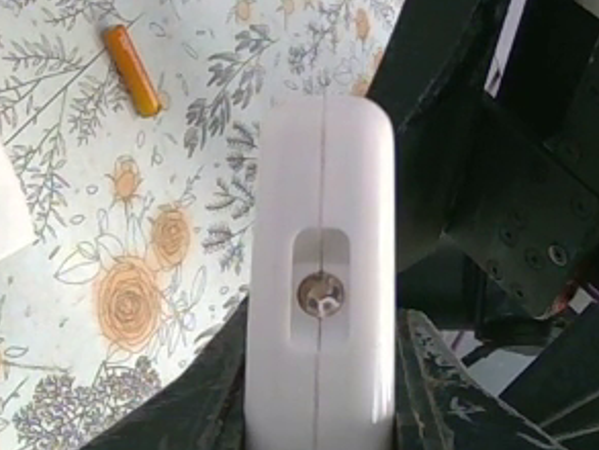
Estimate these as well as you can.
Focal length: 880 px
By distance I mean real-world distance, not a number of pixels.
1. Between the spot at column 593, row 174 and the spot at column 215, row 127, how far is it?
Roughly 28.4 centimeters.
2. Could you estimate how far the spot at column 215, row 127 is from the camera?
45.5 centimeters, roughly.
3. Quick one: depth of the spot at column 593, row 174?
Roughly 19.6 centimeters.
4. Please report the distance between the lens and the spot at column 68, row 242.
It's about 36.8 centimeters away.
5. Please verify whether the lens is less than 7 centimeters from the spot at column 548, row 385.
no
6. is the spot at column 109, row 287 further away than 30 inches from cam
no
